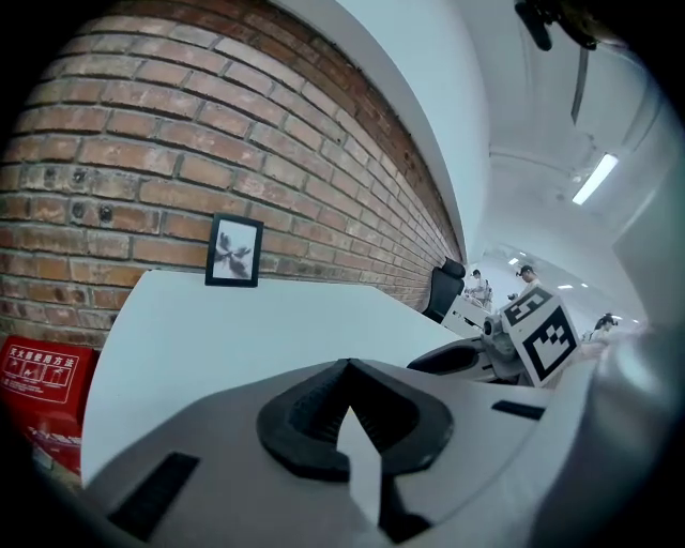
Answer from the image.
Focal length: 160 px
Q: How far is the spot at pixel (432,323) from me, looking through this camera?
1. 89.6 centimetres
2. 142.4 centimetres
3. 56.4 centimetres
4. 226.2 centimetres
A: 3
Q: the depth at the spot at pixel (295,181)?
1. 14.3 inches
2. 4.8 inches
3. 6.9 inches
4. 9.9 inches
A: 1
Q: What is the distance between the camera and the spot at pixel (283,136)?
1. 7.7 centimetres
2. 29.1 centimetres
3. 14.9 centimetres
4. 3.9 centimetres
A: 2
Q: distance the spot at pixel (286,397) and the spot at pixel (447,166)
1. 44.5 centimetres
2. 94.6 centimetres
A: 2
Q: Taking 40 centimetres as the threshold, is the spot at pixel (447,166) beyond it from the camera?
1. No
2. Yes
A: 2
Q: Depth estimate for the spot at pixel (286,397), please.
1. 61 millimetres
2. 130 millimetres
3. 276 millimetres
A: 1
